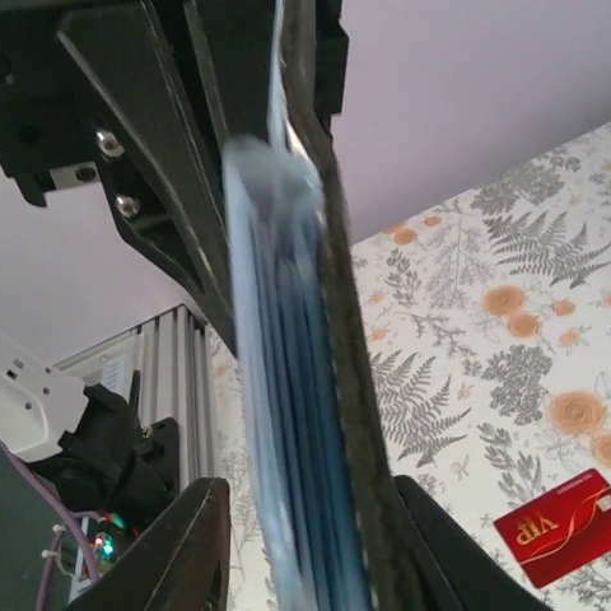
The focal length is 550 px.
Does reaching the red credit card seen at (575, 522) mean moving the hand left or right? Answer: Right
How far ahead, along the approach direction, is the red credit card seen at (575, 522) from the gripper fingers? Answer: 21 cm
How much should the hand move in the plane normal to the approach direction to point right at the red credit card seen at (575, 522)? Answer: Right 19 cm and down 23 cm
